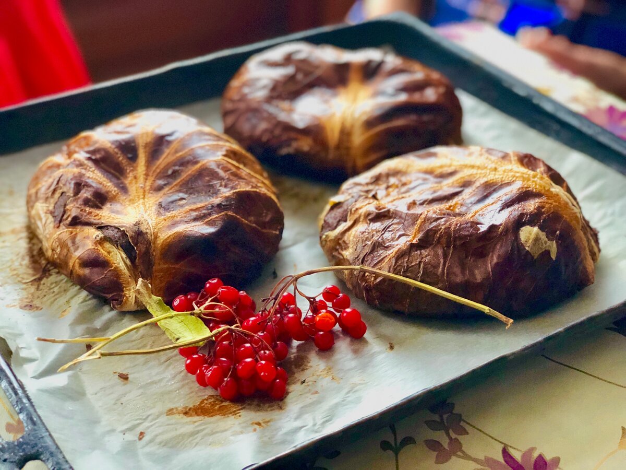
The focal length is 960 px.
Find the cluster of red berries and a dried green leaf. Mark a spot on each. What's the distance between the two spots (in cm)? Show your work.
Cluster of red berries: at (260, 336), depth ~ 48.5 cm
Dried green leaf: at (174, 323), depth ~ 47.7 cm
Offset across the image ~ 4.3 cm
Depth offset = 48.5 - 47.7 = 0.8 cm
Total distance = sqrt(offset across the image**2 + depth offset**2) = sqrt(4.3**2 + 0.8**2) = 4.4 cm
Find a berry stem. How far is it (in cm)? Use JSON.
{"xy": [398, 279], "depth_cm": 49.8}
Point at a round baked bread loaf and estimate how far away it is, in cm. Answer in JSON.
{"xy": [461, 231], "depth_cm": 51.0}
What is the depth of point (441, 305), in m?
0.51
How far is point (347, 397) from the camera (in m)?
0.48
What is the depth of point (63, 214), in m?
0.55
